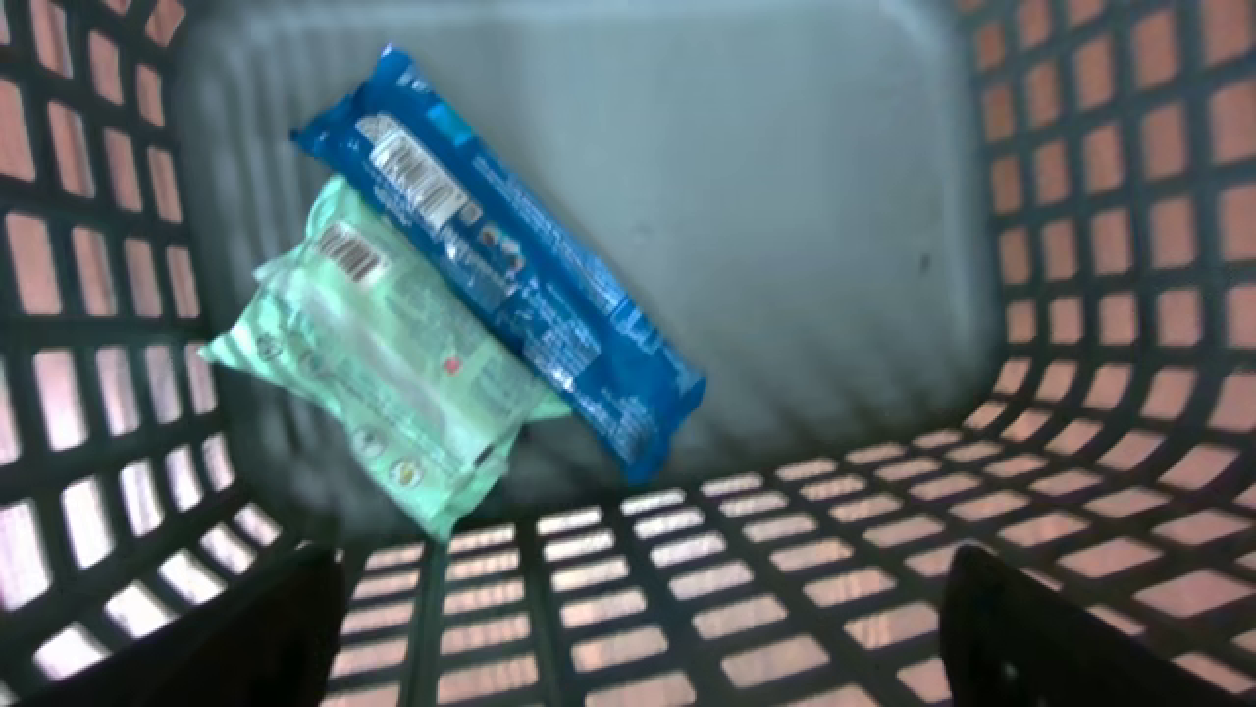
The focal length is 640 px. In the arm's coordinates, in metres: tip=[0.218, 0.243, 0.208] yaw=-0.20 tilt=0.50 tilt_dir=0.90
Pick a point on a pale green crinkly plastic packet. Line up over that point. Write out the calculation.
Pale green crinkly plastic packet: pixel (356, 330)
Going straight down, the gripper lands at: (525, 426)
Offset right in the image ≈ -0.065 m
Offset up in the image ≈ 0.040 m
Image right, in the arm's axes = (cos(yaw), sin(yaw)) = (cos(-0.20), sin(-0.20)) = (0.980, -0.199)
Image up, in the arm's axes = (-sin(yaw), cos(yaw)) = (0.199, 0.980)
Move = offset right × image right + offset up × image up = -0.065 × (0.980, -0.199) + 0.040 × (0.199, 0.980) = (-0.056, 0.052) m
Goal = tip + move = (0.218, 0.243) + (-0.056, 0.052) = (0.162, 0.295) m
Length of the move = √((-0.056)² + 0.052²) = 0.076 m
Lined up already (within 0.02 m)? 0.076 ≥ 0.02, so no
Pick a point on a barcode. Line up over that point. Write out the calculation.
Barcode: pixel (346, 248)
Going straight down, the gripper lands at: (525, 426)
Offset right in the image ≈ -0.070 m
Offset up in the image ≈ 0.072 m
Image right, in the arm's axes = (cos(yaw), sin(yaw)) = (cos(-0.20), sin(-0.20)) = (0.980, -0.199)
Image up, in the arm's axes = (-sin(yaw), cos(yaw)) = (0.199, 0.980)
Move = offset right × image right + offset up × image up = -0.070 × (0.980, -0.199) + 0.072 × (0.199, 0.980) = (-0.054, 0.084) m
Goal = tip + move = (0.218, 0.243) + (-0.054, 0.084) = (0.164, 0.327) m
Length of the move = √((-0.054)² + 0.084²) = 0.100 m
Lined up already (within 0.02 m)? 0.100 ≥ 0.02, so no
